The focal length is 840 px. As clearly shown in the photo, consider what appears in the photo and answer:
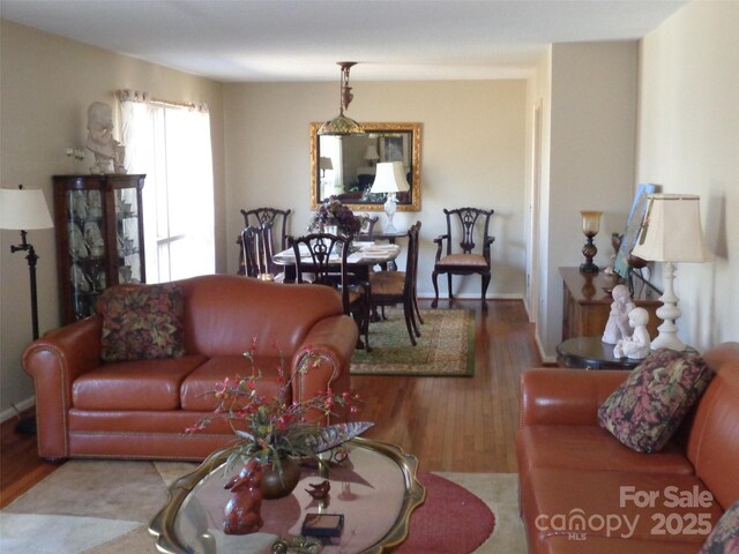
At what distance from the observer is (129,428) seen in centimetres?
411

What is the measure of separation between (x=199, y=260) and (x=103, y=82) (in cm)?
248

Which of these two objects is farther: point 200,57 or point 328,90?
point 328,90

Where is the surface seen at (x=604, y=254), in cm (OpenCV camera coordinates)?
(172, -16, 614)

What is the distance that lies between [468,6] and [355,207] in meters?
4.62

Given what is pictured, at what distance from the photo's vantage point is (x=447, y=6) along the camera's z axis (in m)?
4.54

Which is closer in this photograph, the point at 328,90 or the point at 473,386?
the point at 473,386

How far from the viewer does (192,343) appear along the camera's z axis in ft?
15.4

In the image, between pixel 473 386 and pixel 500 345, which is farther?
pixel 500 345

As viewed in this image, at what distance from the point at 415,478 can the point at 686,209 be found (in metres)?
1.79

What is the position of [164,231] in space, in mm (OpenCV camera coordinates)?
(-1823, -406, 7473)

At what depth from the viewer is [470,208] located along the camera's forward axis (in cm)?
890

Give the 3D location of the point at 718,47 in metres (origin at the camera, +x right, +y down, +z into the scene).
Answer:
(1.64, -1.08, 3.95)

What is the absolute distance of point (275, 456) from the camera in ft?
8.65

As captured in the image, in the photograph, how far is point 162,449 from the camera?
411 centimetres

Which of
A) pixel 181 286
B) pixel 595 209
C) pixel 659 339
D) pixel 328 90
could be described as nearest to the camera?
pixel 659 339

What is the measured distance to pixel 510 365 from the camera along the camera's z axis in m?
6.15

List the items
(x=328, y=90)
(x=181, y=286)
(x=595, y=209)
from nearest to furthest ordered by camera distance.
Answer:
(x=181, y=286) < (x=595, y=209) < (x=328, y=90)

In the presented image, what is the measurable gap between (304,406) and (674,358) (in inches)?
53.9

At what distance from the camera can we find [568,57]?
602 centimetres

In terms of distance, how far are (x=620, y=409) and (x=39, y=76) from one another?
4.07m

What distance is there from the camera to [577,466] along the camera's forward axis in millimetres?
2895

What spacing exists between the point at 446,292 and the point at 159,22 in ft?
16.2
